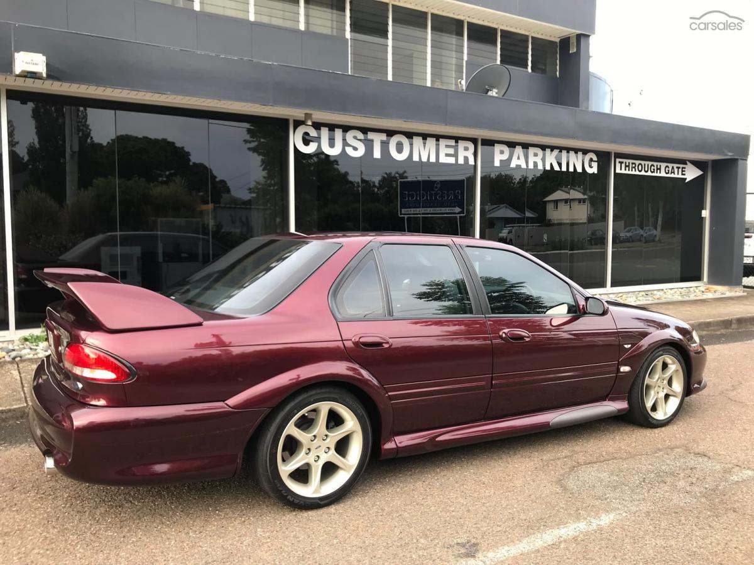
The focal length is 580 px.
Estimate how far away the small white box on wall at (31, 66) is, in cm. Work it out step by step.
Opposite edges: (13, 65), (46, 65)
True size ≈ 35.4 cm
Size in the image = 46 − 13 = 33 px
Distance from the camera = focal length × true size / size in the image = 580 × 35.4 / 33 = 622.2 cm
